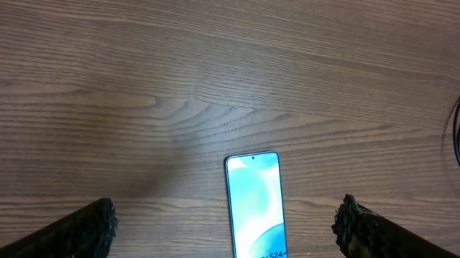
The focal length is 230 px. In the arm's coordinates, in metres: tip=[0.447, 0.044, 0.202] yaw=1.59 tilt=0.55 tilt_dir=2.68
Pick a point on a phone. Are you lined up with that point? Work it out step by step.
Phone: pixel (253, 170)
Where the gripper would land: (184, 160)
Error right in the picture ≈ 0.089 m
Error up in the picture ≈ -0.015 m
Picture right, in the arm's axes = (cos(yaw), sin(yaw)) = (cos(1.59), sin(1.59)) = (-0.019, 1.000)
Picture up, in the arm's axes = (-sin(yaw), cos(yaw)) = (-1.000, -0.019)
Move = error right × picture right + error up × picture up = 0.089 × (-0.019, 1.000) + (-0.015) × (-1.000, -0.019) = (0.013, 0.089) m
Target = tip + move = (0.447, 0.044) + (0.013, 0.089) = (0.460, 0.133) m
Distance to move = √(0.013² + 0.089²) = 0.090 m
Lined up (within 0.02 m)? 0.090 ≥ 0.02, so no
